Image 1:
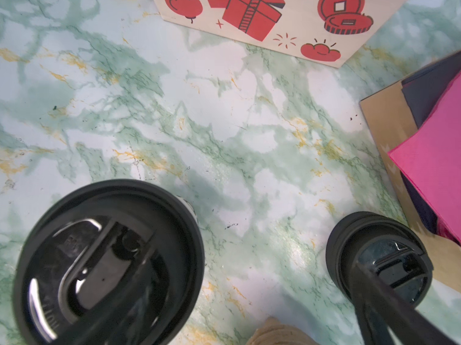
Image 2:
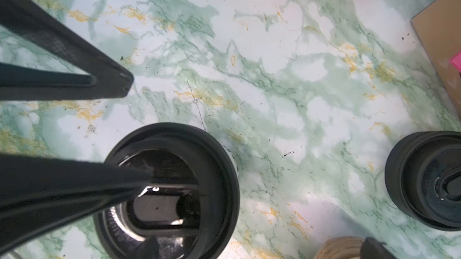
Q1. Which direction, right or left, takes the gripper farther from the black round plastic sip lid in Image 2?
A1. Left

